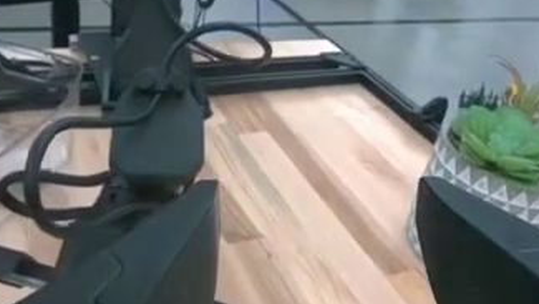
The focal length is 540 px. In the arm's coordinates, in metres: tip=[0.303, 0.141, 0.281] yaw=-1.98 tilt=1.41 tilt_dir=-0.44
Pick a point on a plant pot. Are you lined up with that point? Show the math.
Plant pot: at (526, 201)
Going straight down, the gripper lands: below the image
Error right in the image ≈ 0.257 m
Error up in the image ≈ 0.286 m
Image right, in the arm's axes = (cos(yaw), sin(yaw)) = (cos(-1.98), sin(-1.98)) = (-0.398, -0.917)
Image up, in the arm's axes = (-sin(yaw), cos(yaw)) = (0.917, -0.398)
Move = error right × image right + error up × image up = 0.257 × (-0.398, -0.917) + 0.286 × (0.917, -0.398) = (0.160, -0.349) m
New position = tip + move = (0.303, 0.141) + (0.160, -0.349) = (0.463, -0.208) m
Distance to move = √(0.160² + (-0.349)²) = 0.384 m
Lined up (within 0.02 m)? 0.384 ≥ 0.02, so no
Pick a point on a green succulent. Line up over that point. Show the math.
Green succulent: at (505, 143)
Going straight down, the gripper lands: below the image
Error right in the image ≈ 0.236 m
Error up in the image ≈ 0.319 m
Image right, in the arm's axes = (cos(yaw), sin(yaw)) = (cos(-1.98), sin(-1.98)) = (-0.398, -0.917)
Image up, in the arm's axes = (-sin(yaw), cos(yaw)) = (0.917, -0.398)
Move = error right × image right + error up × image up = 0.236 × (-0.398, -0.917) + 0.319 × (0.917, -0.398) = (0.199, -0.343) m
New position = tip + move = (0.303, 0.141) + (0.199, -0.343) = (0.502, -0.202) m
Distance to move = √(0.199² + (-0.343)²) = 0.397 m
Lined up to begin with (within 0.02 m)? 0.397 ≥ 0.02, so no
